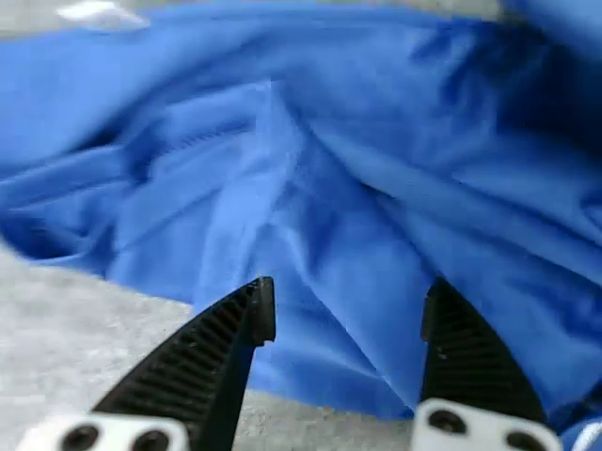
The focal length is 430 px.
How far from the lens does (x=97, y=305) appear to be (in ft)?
0.636

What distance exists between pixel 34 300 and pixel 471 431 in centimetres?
19.0

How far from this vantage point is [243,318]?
110 millimetres

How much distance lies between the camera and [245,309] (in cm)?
11.4

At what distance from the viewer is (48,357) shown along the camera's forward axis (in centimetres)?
20.2

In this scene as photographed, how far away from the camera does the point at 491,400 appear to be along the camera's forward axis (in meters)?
0.079

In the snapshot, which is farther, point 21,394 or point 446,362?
point 21,394

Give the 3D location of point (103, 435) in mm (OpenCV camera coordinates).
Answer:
(-31, 35, 71)

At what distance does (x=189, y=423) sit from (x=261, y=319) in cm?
4.5

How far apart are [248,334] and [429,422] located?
0.054m

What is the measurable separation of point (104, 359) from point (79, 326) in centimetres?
2.0

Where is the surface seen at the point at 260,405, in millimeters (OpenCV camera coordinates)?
(-14, 90, 208)

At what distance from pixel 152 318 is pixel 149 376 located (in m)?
0.111

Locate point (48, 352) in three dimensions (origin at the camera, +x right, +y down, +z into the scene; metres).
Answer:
(-0.113, 0.062, 0.201)

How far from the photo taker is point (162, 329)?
195mm

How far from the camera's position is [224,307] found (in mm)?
114

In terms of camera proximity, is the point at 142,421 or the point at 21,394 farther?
the point at 21,394

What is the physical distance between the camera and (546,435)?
0.069 metres

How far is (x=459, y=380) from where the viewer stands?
85mm
